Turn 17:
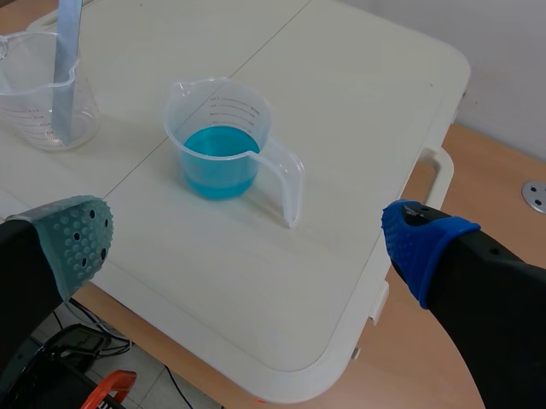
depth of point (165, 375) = 89.4 cm
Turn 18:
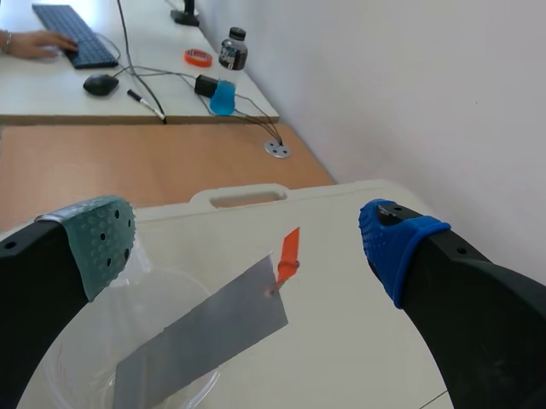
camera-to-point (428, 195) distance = 64.5 cm
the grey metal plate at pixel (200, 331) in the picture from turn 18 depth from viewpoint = 19.3 cm
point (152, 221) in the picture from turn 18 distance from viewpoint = 33.5 cm
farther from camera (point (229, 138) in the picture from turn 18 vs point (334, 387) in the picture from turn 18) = point (229, 138) in the picture from turn 18
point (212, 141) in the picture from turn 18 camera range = 82.6 cm
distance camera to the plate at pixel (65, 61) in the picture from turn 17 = 30.7 cm
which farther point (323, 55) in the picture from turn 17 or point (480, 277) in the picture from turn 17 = point (323, 55) in the picture from turn 17
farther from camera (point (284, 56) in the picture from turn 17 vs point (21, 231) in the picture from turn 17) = point (284, 56) in the picture from turn 17
